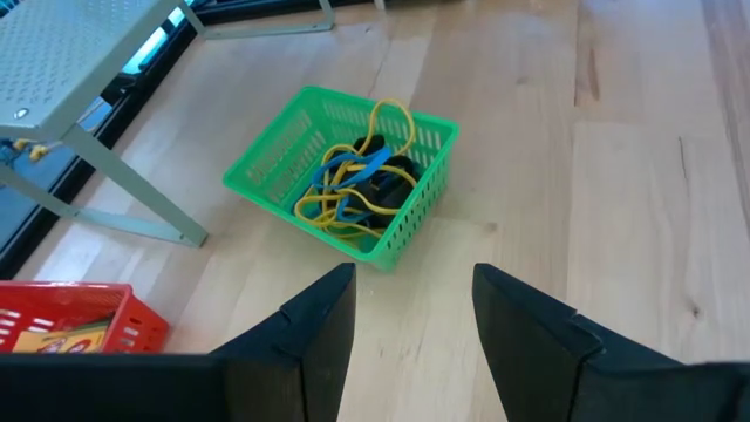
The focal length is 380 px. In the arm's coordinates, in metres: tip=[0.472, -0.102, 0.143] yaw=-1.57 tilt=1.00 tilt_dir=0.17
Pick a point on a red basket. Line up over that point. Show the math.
Red basket: pixel (42, 306)
Where the gripper would land: (460, 387)
Offset right in the picture ≈ -0.334 m
Offset up in the picture ≈ 0.073 m
Picture right, in the arm's axes = (cos(yaw), sin(yaw)) = (cos(-1.57), sin(-1.57)) = (0.001, -1.000)
Picture up, in the arm's axes = (-sin(yaw), cos(yaw)) = (1.000, 0.001)
Move = offset right * picture right + offset up * picture up = -0.334 * (0.001, -1.000) + 0.073 * (1.000, 0.001) = (0.073, 0.334) m
Target = tip + move = (0.472, -0.102) + (0.073, 0.334) = (0.545, 0.232) m
Distance to move = sqrt(0.073^2 + 0.334^2) = 0.342 m
Lined up already (within 0.02 m)? 0.342 >= 0.02, so no
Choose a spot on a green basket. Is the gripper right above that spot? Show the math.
Green basket: pixel (321, 121)
Where the gripper would land: (460, 387)
Offset right in the picture ≈ -0.095 m
Offset up in the picture ≈ 0.224 m
Picture right, in the arm's axes = (cos(yaw), sin(yaw)) = (cos(-1.57), sin(-1.57)) = (0.001, -1.000)
Picture up, in the arm's axes = (-sin(yaw), cos(yaw)) = (1.000, 0.001)
Move = offset right * picture right + offset up * picture up = -0.095 * (0.001, -1.000) + 0.224 * (1.000, 0.001) = (0.224, 0.095) m
Target = tip + move = (0.472, -0.102) + (0.224, 0.095) = (0.696, -0.007) m
Distance to move = sqrt(0.224^2 + 0.095^2) = 0.243 m
Lined up (within 0.02 m)? 0.243 >= 0.02, so no
